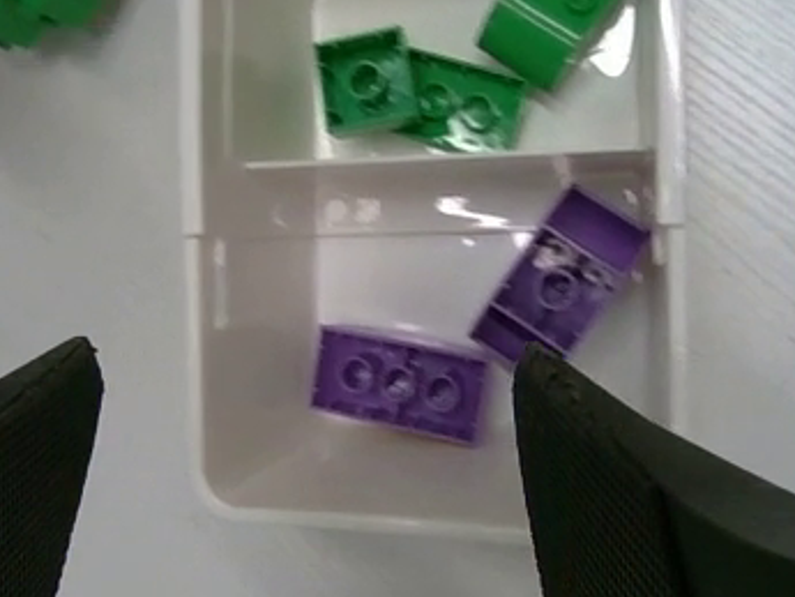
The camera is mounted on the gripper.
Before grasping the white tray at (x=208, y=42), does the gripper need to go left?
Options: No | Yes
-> Yes
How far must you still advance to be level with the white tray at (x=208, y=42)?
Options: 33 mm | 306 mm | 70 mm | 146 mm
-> 146 mm
